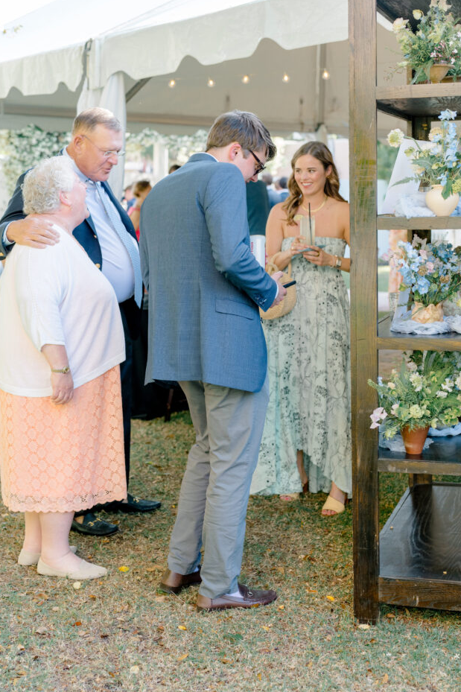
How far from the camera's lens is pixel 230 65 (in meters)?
8.02

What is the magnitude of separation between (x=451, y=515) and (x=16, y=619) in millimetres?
1829

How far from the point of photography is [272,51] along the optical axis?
7.89m

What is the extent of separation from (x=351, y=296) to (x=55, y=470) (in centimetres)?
136

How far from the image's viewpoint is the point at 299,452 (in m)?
4.36

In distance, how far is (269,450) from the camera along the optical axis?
4.23m

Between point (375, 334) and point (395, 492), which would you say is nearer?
point (375, 334)

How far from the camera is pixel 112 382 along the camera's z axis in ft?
11.0

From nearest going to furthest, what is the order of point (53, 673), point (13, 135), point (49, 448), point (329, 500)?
1. point (53, 673)
2. point (49, 448)
3. point (329, 500)
4. point (13, 135)

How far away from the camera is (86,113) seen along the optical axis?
3476mm

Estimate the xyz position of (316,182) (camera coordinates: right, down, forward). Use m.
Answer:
(0.43, -0.82, 4.02)

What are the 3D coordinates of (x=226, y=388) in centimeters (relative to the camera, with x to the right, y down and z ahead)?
(-2, 15, 280)

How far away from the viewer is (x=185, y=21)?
186 inches

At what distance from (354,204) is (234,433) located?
0.90 m

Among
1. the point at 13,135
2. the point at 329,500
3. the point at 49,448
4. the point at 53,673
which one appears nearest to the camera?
the point at 53,673

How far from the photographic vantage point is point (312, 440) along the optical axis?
13.7 feet

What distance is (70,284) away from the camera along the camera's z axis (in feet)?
10.1

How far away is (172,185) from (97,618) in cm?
159

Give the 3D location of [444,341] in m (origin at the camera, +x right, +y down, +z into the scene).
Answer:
(0.70, -0.01, 2.63)

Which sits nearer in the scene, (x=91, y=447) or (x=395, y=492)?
(x=91, y=447)

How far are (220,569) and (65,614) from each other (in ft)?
1.98

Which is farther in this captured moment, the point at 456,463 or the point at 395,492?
the point at 395,492

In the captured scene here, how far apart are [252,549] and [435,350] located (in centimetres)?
140
